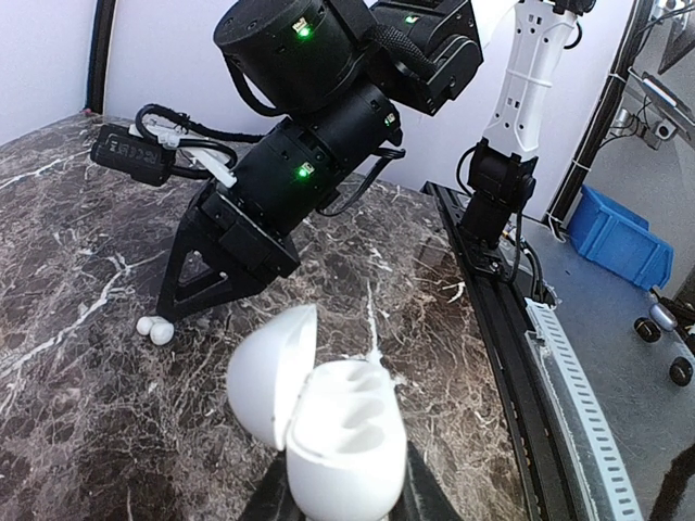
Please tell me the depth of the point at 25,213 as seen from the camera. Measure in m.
0.294 metres.

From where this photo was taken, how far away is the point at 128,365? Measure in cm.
21.1 centimetres.

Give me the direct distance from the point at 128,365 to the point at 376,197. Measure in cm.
43.1 centimetres.

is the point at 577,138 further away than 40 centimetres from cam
Yes.

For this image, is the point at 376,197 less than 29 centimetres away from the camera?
No.

